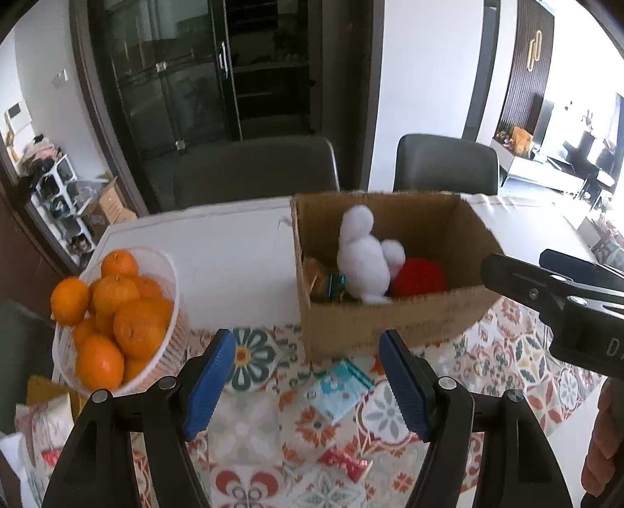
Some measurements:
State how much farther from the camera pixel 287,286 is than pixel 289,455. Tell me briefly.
Pixel 287,286 is more remote from the camera than pixel 289,455 by 6.4in.

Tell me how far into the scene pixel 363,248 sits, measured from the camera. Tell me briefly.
Pixel 363,248 sits 11.5in from the camera.

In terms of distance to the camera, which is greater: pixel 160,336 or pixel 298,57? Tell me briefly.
Comparing how far pixel 160,336 and pixel 298,57 are from the camera, the farther is pixel 298,57.

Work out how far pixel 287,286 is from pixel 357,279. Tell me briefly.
The direct distance between pixel 287,286 and pixel 357,279 works out to 5.6in.

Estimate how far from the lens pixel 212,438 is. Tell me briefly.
Pixel 212,438 is at a depth of 9.3in.

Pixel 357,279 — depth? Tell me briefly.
Measured from the camera, pixel 357,279 is 11.2in away.

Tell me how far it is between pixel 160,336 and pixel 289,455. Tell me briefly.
The segment joining pixel 160,336 and pixel 289,455 has a length of 8.1in.

